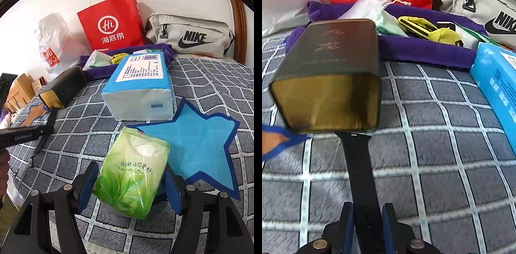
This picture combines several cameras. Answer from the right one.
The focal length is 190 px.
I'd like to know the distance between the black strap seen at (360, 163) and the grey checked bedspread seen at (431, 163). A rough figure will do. about 57 millimeters
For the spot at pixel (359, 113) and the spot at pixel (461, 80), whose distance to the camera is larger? the spot at pixel (461, 80)
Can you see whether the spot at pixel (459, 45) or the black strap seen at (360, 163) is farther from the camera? the spot at pixel (459, 45)
